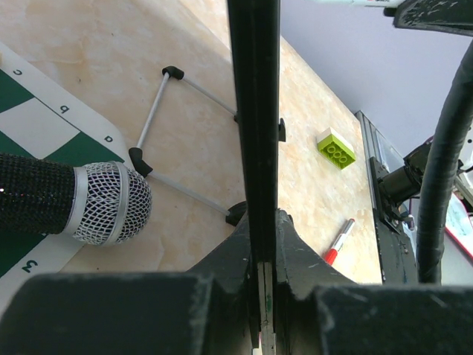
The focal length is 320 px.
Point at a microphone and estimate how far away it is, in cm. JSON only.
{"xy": [11, 193], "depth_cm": 14.9}
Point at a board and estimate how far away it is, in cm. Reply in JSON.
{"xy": [22, 118], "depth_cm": 21.3}
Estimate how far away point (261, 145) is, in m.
0.064
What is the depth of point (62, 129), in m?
0.228
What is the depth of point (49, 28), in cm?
26.9
